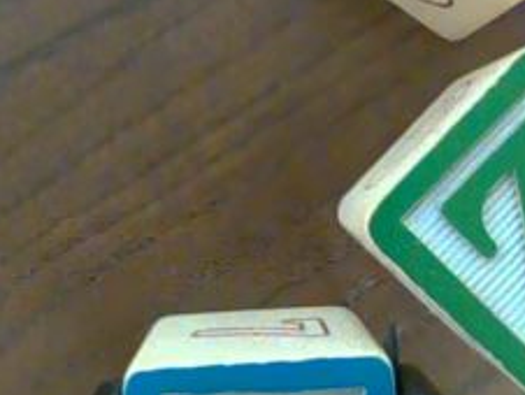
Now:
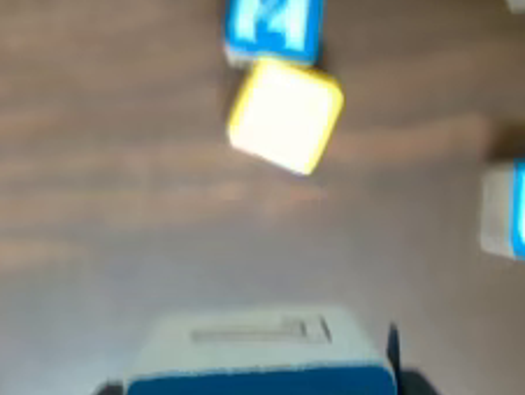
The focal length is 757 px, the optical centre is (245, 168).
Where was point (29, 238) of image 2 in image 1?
out of view
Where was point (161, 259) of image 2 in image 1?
out of view
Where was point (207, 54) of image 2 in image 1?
out of view
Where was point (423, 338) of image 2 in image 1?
out of view
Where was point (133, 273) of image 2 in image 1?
out of view
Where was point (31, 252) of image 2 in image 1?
out of view
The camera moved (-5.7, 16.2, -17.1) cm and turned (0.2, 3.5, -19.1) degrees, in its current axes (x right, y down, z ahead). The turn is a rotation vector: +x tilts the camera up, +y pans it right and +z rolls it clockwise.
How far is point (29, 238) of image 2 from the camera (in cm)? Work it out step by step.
Match in image 1: out of view, so can't triangulate
Depth by eye ≈ 27.6 cm
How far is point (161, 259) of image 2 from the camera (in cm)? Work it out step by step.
Match in image 1: out of view, so can't triangulate
Depth by eye ≈ 27.8 cm
